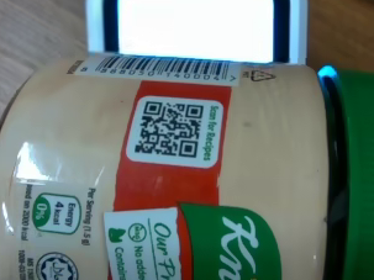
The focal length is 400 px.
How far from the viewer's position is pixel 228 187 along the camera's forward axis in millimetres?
63

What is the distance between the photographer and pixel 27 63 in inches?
9.78

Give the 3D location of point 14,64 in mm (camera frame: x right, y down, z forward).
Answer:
(-105, -46, 249)

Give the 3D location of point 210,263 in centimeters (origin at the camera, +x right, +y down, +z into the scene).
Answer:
(0.4, 1.9, 6.3)

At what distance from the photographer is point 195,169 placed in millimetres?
64

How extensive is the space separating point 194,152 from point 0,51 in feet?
0.74

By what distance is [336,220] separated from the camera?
63 mm

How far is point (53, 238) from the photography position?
0.219 ft

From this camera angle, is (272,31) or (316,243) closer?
(316,243)

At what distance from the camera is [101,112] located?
7.1cm

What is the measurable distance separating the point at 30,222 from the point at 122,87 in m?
0.03

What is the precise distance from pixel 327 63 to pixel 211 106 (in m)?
0.19

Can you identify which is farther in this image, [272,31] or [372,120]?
[272,31]

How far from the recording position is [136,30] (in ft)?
0.52

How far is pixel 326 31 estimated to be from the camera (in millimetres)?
236

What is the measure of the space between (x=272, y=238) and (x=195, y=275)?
13 millimetres
